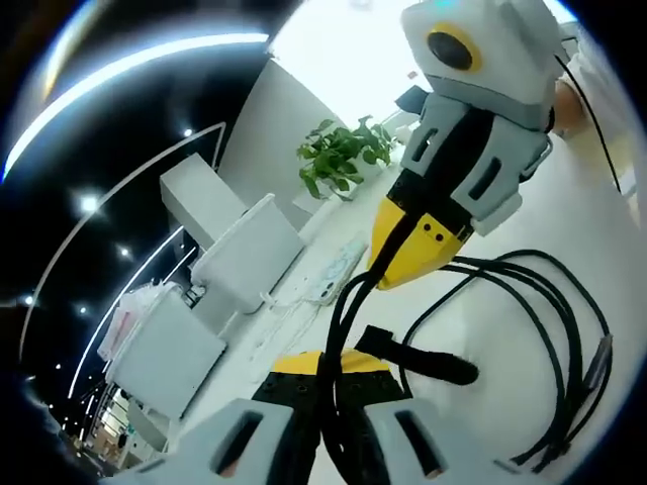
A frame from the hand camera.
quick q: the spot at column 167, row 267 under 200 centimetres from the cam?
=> No.
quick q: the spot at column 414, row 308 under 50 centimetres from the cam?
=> Yes.
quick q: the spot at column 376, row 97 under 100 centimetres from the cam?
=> No.
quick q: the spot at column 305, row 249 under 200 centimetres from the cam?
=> Yes.
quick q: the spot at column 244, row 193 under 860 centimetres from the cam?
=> Yes.
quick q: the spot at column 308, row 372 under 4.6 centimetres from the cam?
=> No.
